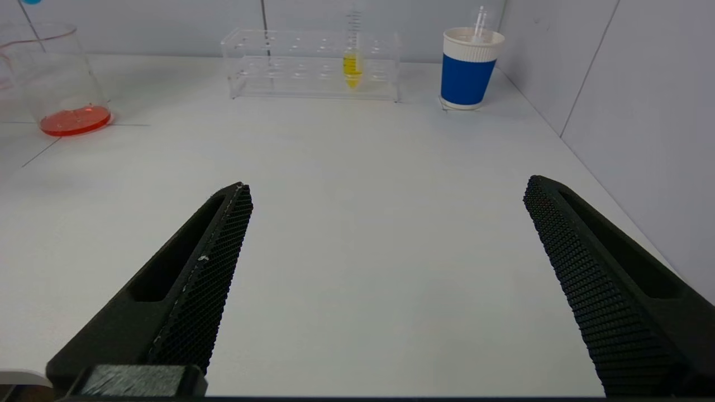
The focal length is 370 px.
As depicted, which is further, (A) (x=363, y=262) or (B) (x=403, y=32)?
(B) (x=403, y=32)

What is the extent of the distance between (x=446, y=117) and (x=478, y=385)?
13.97 inches

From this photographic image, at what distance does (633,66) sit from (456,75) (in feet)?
0.631

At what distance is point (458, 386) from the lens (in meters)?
0.207

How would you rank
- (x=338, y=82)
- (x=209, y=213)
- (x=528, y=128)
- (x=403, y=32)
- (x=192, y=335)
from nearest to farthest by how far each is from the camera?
1. (x=192, y=335)
2. (x=209, y=213)
3. (x=528, y=128)
4. (x=338, y=82)
5. (x=403, y=32)

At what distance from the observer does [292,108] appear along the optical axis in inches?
19.22

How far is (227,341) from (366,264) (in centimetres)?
10.9

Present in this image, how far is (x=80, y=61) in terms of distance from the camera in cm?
39.5

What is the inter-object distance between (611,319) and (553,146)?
15.88 inches

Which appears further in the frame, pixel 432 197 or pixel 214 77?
pixel 214 77

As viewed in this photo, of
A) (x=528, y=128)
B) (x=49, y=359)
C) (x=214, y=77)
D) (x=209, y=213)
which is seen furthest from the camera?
(x=214, y=77)

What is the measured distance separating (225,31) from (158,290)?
0.656 meters

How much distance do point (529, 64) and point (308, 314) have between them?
1.617 ft

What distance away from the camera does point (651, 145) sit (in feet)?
1.010

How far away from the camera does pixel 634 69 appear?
328 millimetres

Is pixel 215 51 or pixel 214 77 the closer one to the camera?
pixel 214 77

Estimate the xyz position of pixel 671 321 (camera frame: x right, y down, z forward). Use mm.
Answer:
(59, 22, 68)

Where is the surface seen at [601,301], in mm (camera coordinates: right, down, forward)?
(55, 22, 83)

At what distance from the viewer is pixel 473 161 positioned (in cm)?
39.9

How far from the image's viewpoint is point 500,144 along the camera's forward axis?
0.431 metres

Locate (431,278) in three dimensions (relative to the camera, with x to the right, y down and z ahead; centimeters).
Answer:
(5.3, 5.4, 26.9)

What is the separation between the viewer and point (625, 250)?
0.287 feet

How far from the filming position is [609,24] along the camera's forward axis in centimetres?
36.3
